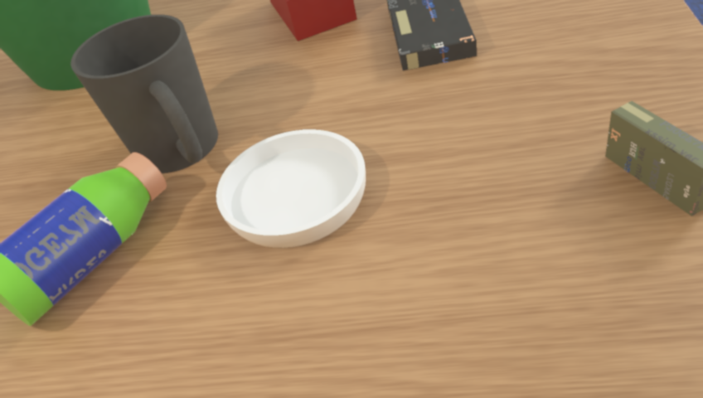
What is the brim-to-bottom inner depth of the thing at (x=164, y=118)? 7.5 cm
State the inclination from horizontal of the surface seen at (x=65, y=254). 66 deg
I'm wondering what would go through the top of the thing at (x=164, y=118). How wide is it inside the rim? 6.8 cm
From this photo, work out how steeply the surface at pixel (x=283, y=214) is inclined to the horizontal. 0 deg
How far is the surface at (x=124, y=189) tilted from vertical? 36 deg
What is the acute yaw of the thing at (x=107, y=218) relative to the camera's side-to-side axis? 55 deg
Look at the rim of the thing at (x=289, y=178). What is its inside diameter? 8.5 cm
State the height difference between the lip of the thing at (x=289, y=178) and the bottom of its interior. 1.1 cm
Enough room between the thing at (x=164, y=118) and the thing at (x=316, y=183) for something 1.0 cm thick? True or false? true
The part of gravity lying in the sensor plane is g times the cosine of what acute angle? 44 deg
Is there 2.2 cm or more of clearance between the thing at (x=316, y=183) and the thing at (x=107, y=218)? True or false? true
